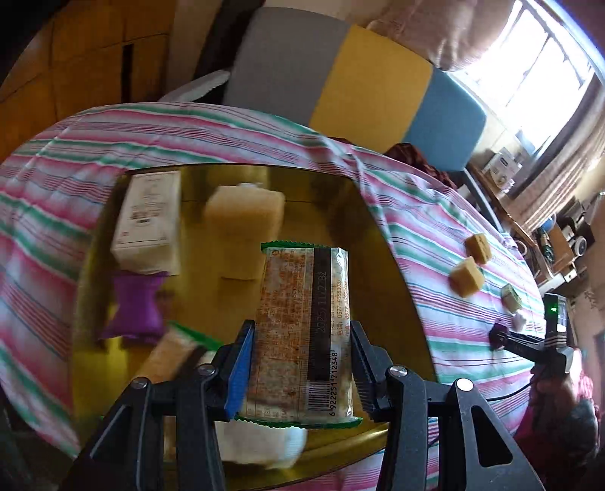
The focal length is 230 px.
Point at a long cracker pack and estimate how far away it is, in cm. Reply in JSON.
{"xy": [303, 332], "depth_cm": 10.5}
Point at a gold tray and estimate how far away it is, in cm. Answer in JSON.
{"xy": [393, 302], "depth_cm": 21.7}
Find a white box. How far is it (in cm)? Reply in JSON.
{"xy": [149, 223], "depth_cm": 16.1}
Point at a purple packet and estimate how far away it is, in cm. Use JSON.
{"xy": [134, 306], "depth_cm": 14.2}
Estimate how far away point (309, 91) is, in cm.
71.1
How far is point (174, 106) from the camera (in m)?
0.34
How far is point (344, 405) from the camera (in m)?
0.08
